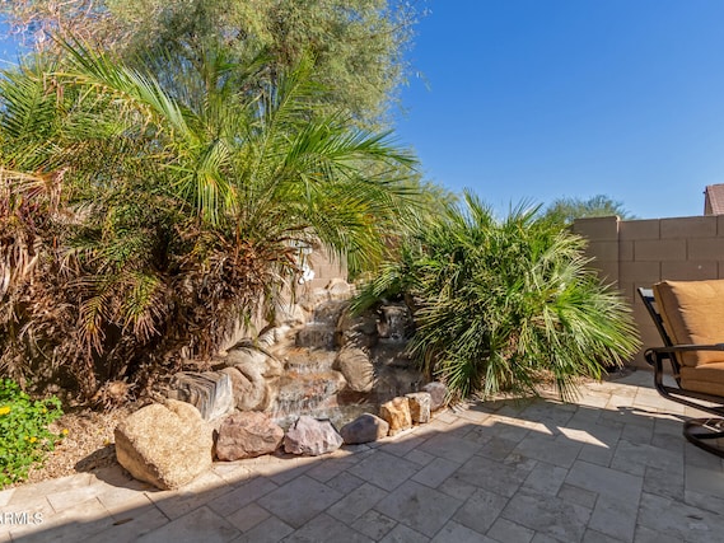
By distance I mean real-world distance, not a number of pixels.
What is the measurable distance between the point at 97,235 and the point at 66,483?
5.70ft

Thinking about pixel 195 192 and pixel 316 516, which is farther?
pixel 195 192

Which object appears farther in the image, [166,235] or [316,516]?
[166,235]

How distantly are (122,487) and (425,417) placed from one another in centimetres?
223

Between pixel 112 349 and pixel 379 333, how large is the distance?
3160 millimetres

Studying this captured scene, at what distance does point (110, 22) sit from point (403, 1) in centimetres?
544

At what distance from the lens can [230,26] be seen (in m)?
6.22

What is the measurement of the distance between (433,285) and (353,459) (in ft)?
6.92

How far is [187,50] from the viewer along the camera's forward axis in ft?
20.5

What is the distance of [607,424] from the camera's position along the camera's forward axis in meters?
3.07

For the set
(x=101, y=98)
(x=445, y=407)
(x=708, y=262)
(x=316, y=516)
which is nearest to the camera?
(x=316, y=516)

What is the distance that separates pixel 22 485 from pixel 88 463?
35 centimetres

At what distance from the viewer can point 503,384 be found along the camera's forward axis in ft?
12.4

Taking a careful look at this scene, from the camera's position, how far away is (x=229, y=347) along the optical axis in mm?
5025

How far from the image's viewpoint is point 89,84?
2634mm

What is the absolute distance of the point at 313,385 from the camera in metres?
4.76

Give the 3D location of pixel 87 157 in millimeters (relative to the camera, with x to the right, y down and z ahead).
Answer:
(-2051, -854, 2700)

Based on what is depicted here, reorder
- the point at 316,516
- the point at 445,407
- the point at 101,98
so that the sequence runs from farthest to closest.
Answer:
the point at 445,407
the point at 101,98
the point at 316,516

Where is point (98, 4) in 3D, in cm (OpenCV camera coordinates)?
(-450, -456, 618)

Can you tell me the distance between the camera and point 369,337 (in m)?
5.14

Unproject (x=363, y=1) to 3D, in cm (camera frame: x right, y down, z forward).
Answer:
(3, -516, 693)

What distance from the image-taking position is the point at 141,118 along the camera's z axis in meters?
2.87

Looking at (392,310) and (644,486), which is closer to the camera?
(644,486)
